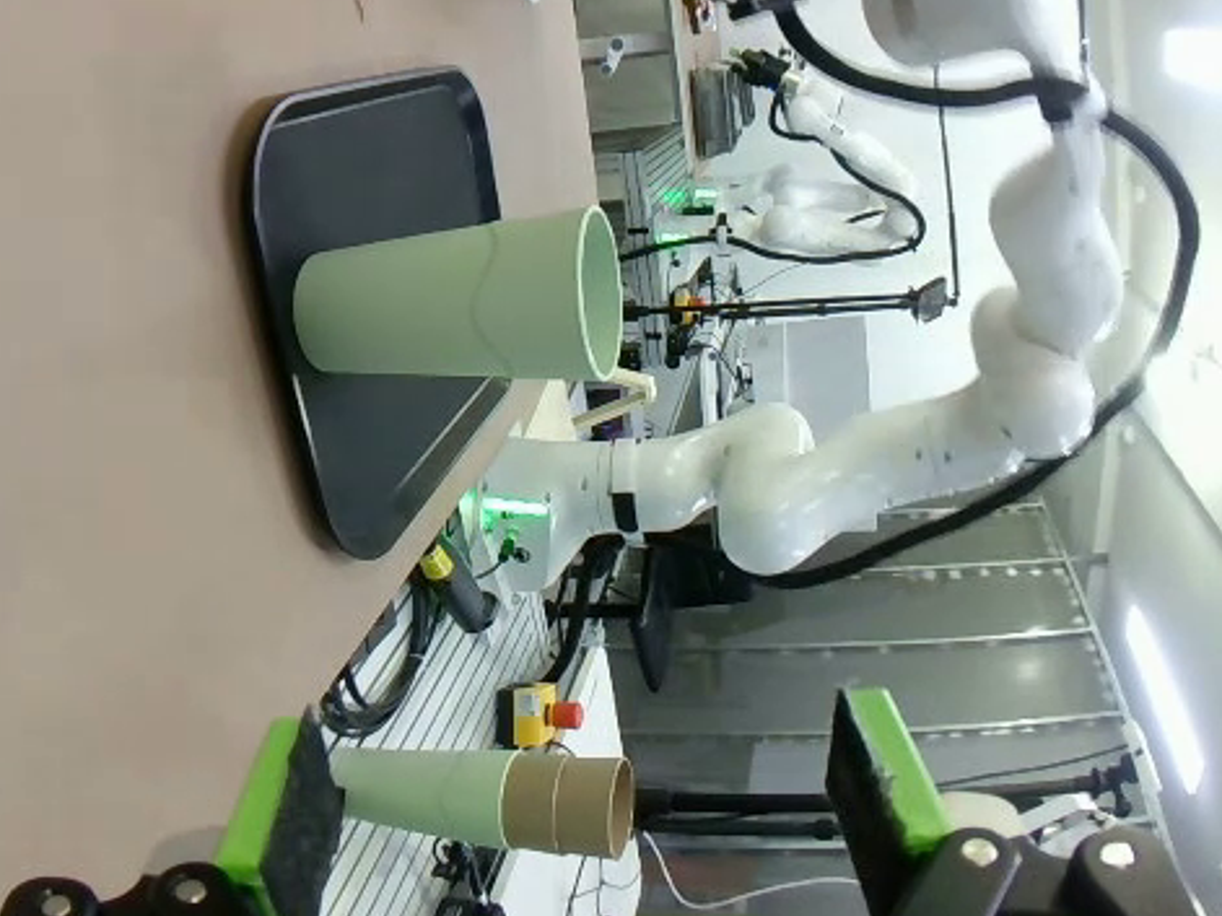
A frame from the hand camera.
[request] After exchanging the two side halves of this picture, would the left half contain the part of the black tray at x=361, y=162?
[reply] no
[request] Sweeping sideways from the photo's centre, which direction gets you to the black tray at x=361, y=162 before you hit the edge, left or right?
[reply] left
